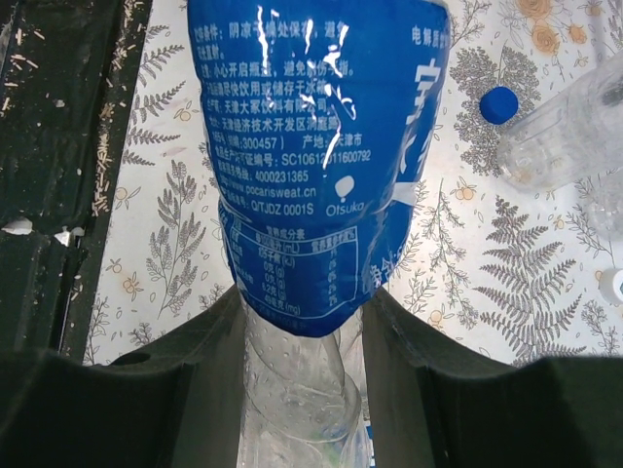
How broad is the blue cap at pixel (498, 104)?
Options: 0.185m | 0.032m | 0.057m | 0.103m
0.032m
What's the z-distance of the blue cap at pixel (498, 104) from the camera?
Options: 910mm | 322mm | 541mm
322mm
